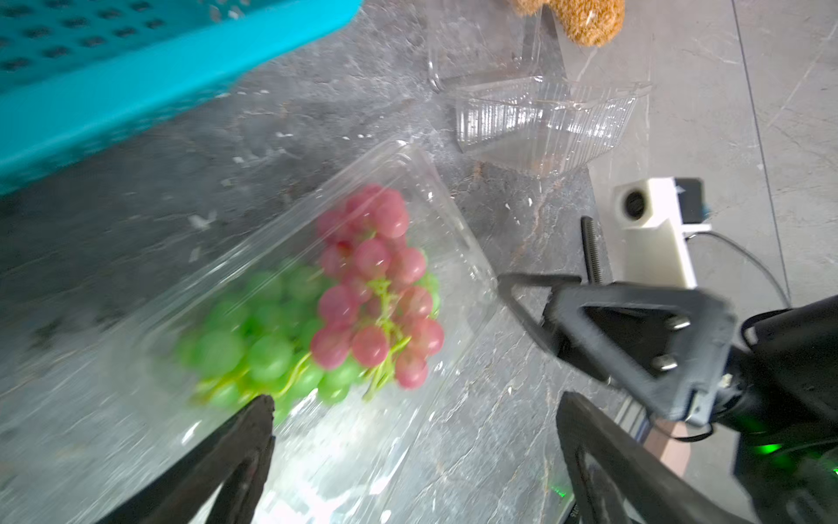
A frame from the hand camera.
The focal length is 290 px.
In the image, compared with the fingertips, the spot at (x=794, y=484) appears lower.
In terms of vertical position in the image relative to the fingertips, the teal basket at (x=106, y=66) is further up.
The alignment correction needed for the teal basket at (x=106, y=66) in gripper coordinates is 3 inches to the left and 4 inches up.
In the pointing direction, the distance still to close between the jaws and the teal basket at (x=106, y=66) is 1 inch.
